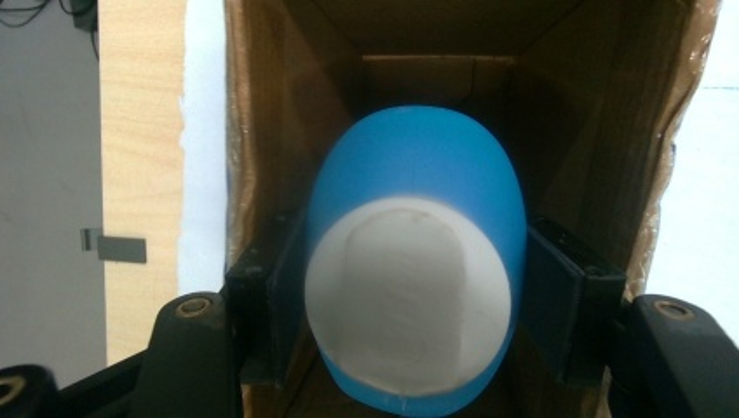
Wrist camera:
**Question:** If I'm looking through this camera, how far away is the spot at pixel (37, 128) in millimetres? Roughly is fine.
**Answer:** 1103 millimeters

**Question:** How much larger is the depth of the spot at pixel (136, 270) than that of the spot at pixel (572, 373) in millimetres? Roughly is fine.
**Answer:** 227 millimeters

**Question:** Find the depth of the spot at pixel (75, 112). (Unit: millimetres) Roughly is fine.
**Answer:** 1078 millimeters

**Question:** Which is more close to camera, the spot at pixel (63, 338) or the spot at pixel (513, 105)?
**Answer:** the spot at pixel (513, 105)

**Question:** From where this photo was taken, how far away is the spot at pixel (44, 101) in millimetres? Roughly is fine.
**Answer:** 1093 millimeters

**Question:** Distance from the spot at pixel (513, 105) to the spot at pixel (572, 373) in millimetres? Roughly is fine.
**Answer:** 182 millimeters

**Question:** how far is it the spot at pixel (37, 128) to the spot at pixel (44, 101)
(Unit: millimetres) Roughly is fine.
**Answer:** 80 millimeters

